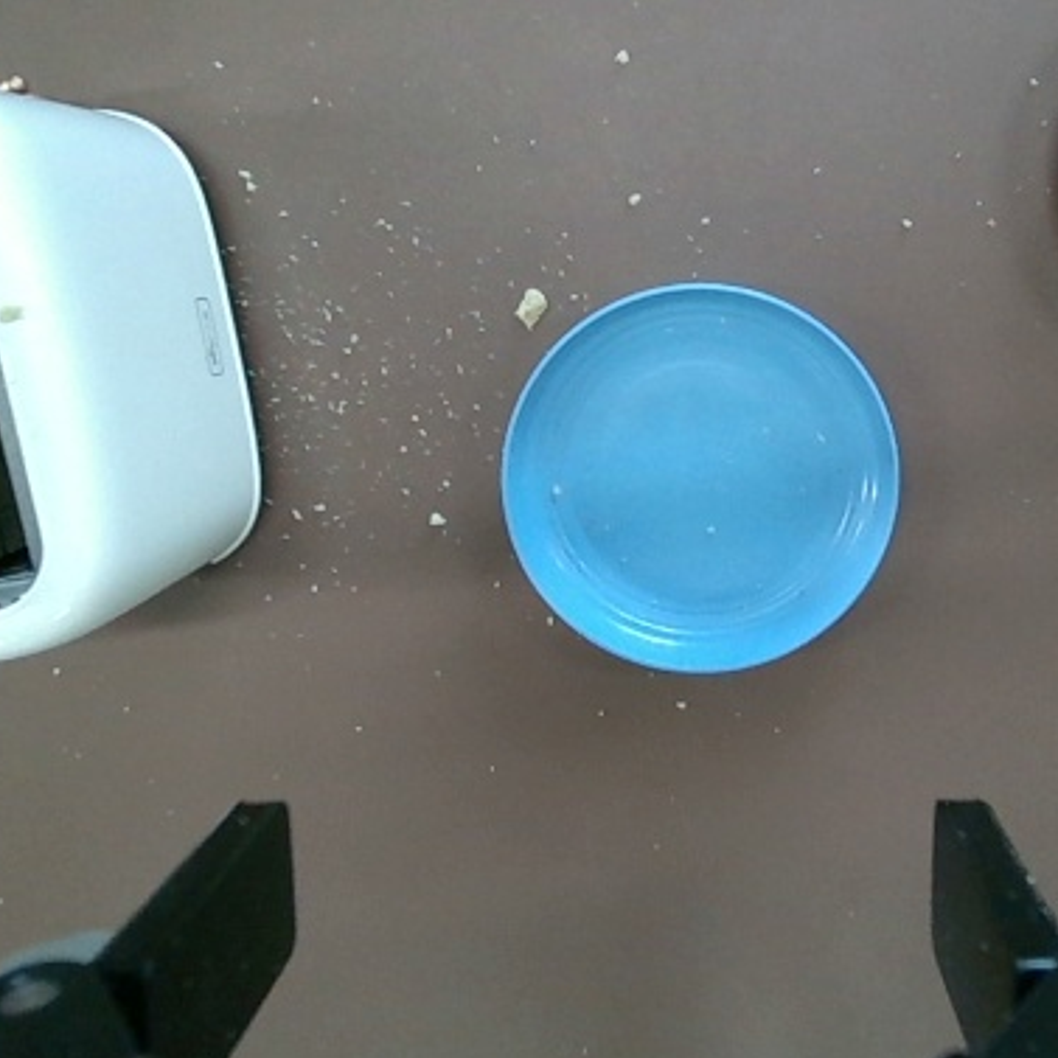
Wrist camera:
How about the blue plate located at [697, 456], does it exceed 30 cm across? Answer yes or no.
no
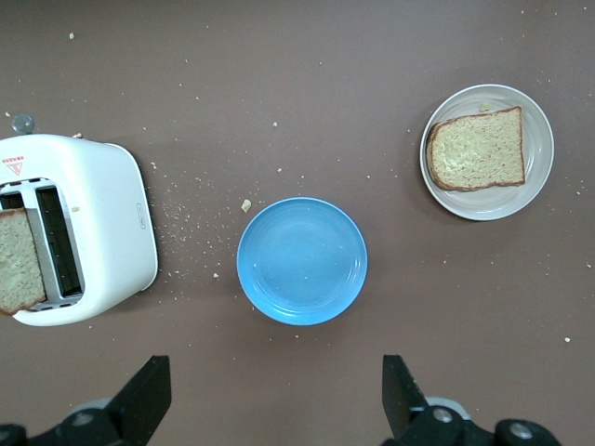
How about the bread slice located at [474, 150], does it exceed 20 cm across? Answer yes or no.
no
